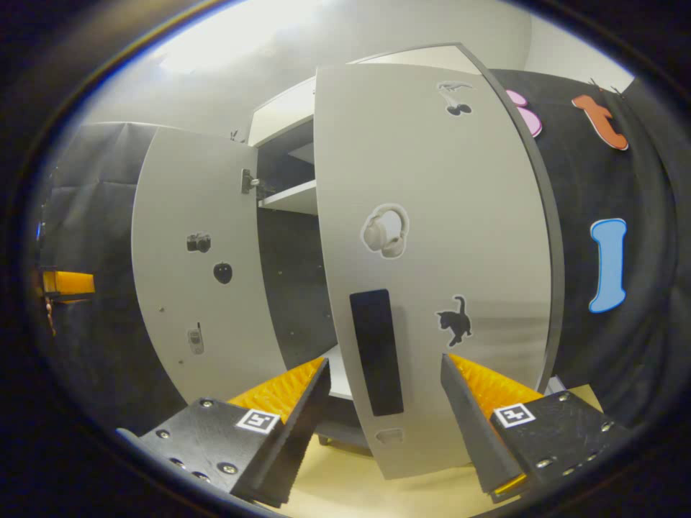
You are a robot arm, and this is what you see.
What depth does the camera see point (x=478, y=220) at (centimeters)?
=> Around 21.3 cm.
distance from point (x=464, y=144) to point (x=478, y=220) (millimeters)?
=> I'd say 104 mm.
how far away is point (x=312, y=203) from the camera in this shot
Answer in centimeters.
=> Looks like 50.3 cm.
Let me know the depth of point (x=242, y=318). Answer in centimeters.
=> The camera is 39.2 cm from point (x=242, y=318).
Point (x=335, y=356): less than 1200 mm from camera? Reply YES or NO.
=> YES
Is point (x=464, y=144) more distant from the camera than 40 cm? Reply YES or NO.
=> NO
